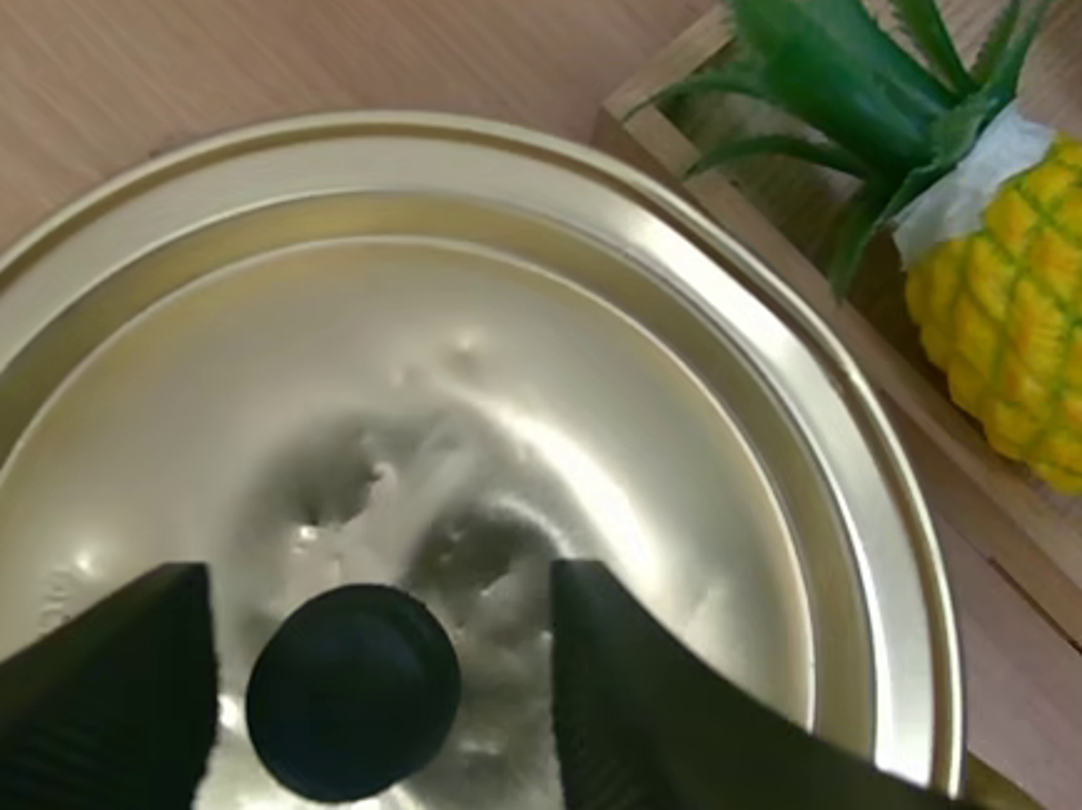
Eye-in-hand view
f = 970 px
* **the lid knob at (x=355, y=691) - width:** 27 mm.
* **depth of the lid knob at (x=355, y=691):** 116 mm.
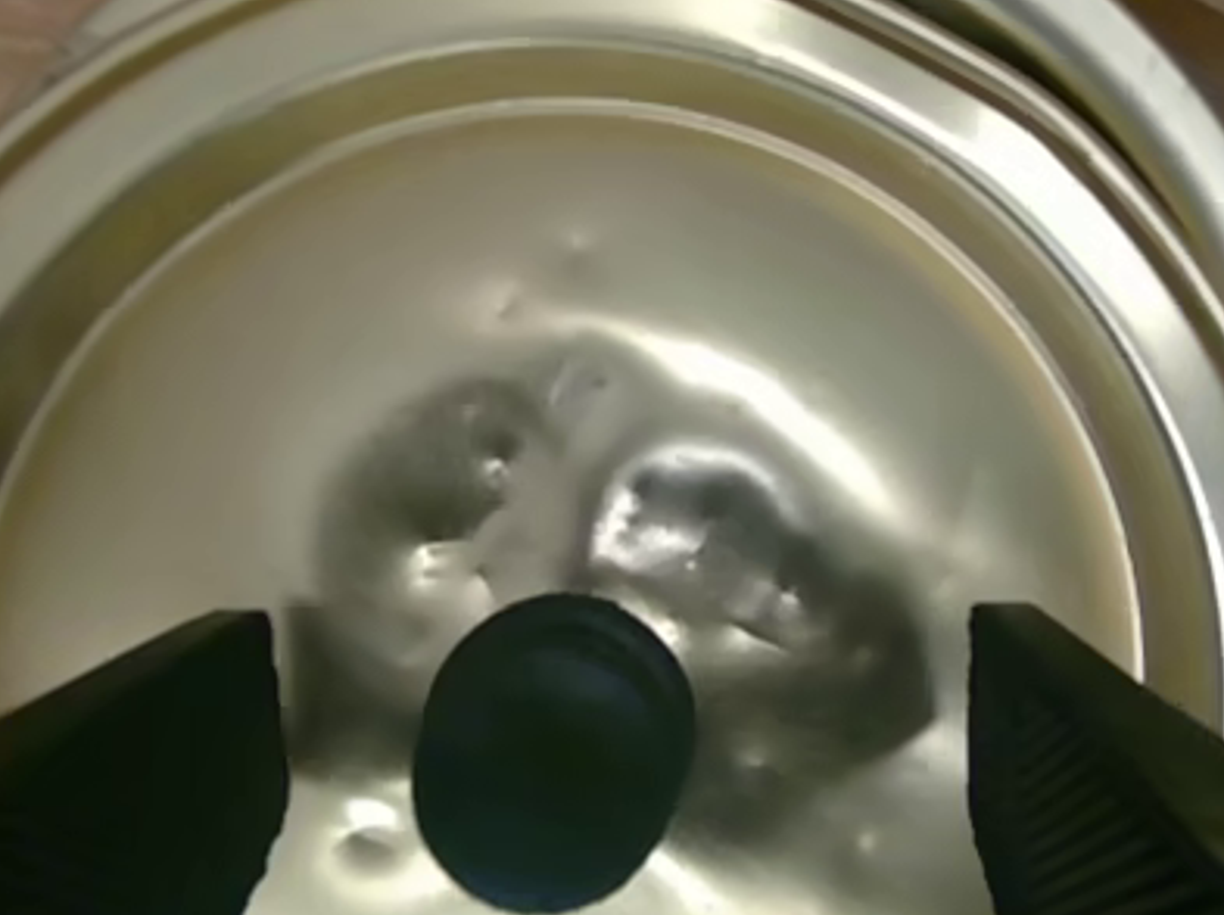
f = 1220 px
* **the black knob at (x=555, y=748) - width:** 27 mm.
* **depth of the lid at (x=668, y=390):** 138 mm.
